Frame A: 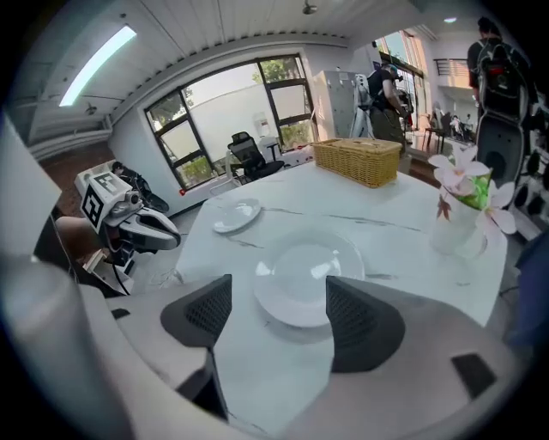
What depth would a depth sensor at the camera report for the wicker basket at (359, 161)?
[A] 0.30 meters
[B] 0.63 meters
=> [A]
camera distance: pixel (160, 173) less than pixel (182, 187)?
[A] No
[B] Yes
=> [B]
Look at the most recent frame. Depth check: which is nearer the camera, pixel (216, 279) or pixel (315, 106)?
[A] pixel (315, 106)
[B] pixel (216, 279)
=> [B]
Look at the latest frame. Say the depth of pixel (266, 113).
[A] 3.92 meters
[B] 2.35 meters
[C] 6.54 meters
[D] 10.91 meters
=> [B]
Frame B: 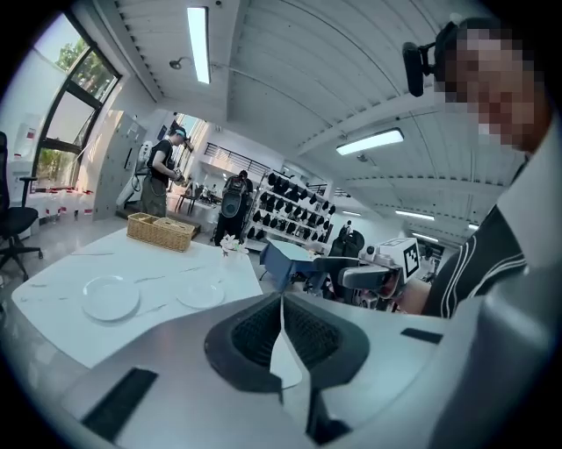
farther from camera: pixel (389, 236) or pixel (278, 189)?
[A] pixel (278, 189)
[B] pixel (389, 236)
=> [B]
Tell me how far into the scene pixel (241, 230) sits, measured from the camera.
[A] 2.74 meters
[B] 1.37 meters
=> [A]
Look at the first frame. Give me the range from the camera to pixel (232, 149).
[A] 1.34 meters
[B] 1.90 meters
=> [B]
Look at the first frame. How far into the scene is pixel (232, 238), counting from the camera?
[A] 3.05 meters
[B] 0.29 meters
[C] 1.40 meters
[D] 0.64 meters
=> [B]
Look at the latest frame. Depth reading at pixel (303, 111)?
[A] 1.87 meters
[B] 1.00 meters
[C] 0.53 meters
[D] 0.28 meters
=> [A]
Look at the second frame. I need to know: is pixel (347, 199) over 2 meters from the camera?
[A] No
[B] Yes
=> [B]
